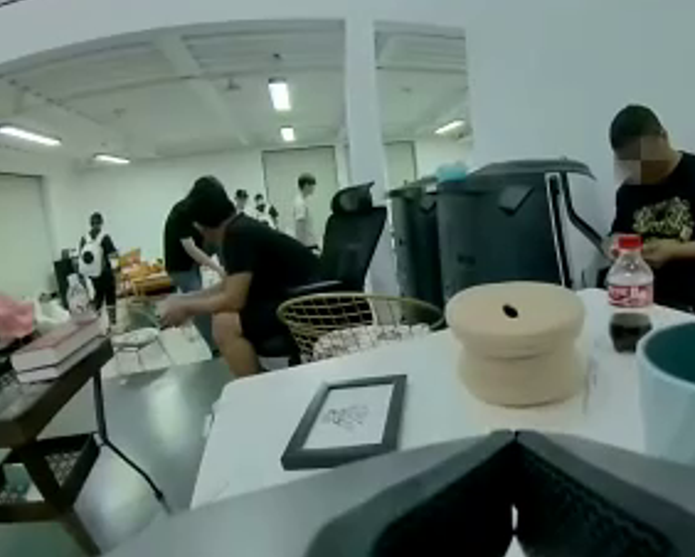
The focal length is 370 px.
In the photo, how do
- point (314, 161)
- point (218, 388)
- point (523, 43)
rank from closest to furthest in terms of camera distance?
point (523, 43) → point (218, 388) → point (314, 161)

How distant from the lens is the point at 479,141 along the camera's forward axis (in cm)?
258.9

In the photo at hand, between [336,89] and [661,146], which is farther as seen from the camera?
[336,89]

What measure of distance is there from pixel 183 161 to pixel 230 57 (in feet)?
9.242

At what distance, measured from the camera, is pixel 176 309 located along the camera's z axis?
172.1 cm

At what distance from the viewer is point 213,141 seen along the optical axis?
565.6 cm

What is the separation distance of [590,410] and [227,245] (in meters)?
1.617

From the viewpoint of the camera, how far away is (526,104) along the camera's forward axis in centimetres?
192.4

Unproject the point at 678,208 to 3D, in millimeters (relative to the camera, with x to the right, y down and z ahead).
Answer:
(1028, -220, 843)

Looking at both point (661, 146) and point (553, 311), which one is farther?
point (661, 146)

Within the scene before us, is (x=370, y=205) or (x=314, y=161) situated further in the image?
(x=314, y=161)

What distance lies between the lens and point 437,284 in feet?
6.935

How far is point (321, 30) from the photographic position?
2.775 meters

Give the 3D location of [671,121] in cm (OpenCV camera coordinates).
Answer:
(118.7, -61.8, 96.8)

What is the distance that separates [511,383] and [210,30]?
10.771ft

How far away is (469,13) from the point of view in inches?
95.19

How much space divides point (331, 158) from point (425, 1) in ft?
11.729

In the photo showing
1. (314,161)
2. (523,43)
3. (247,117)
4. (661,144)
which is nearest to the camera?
(661,144)

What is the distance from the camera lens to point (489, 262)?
4.375 feet

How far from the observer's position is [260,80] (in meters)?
4.176

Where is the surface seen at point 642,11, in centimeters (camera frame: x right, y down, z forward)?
(110.3, -114.0, 96.5)

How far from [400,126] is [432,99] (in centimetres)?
77.7

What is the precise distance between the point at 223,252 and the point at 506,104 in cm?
190.2
